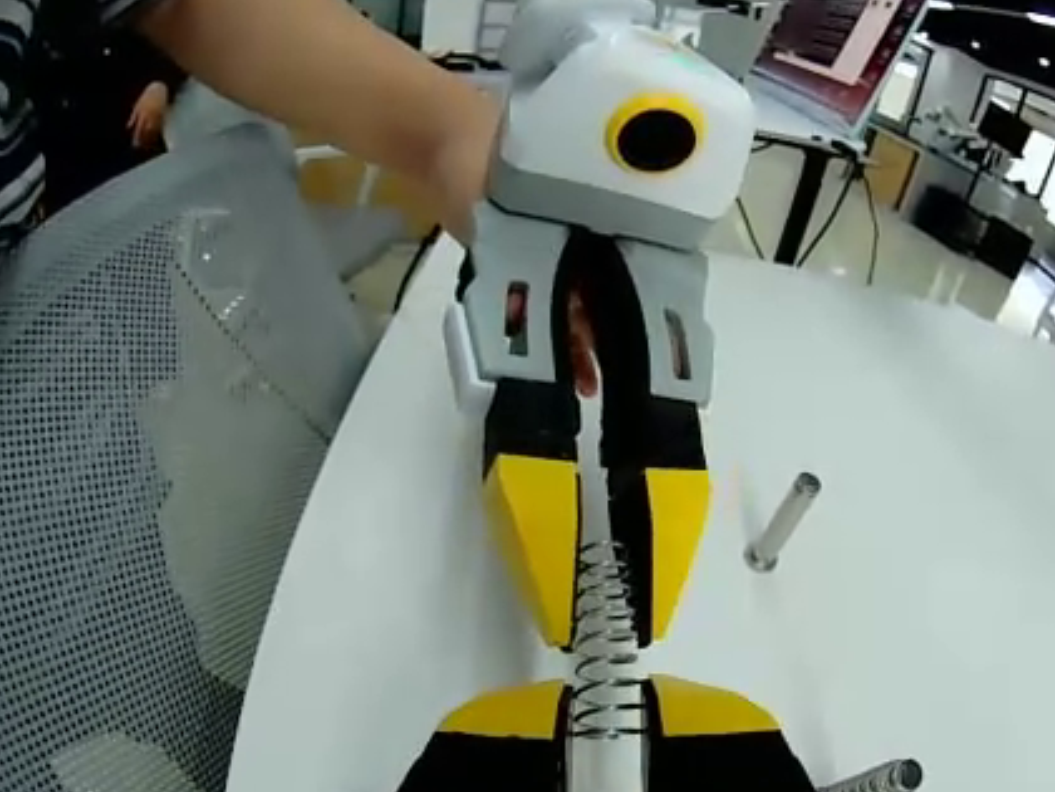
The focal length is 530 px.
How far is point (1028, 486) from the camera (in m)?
0.32
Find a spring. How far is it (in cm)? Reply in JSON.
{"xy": [609, 710], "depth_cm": 11.9}
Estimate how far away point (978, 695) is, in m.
0.20
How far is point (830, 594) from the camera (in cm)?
23.7
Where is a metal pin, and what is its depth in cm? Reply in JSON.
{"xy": [764, 549], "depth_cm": 23.7}
